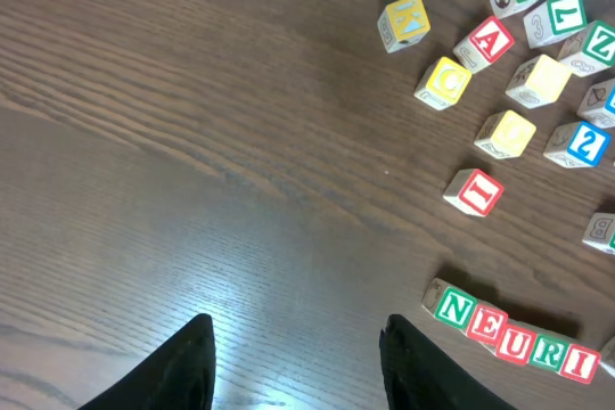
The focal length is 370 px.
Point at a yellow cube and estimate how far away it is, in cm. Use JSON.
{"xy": [506, 132], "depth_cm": 30.6}
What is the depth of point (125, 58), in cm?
32.3
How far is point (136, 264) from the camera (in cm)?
33.4
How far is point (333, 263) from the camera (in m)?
0.339
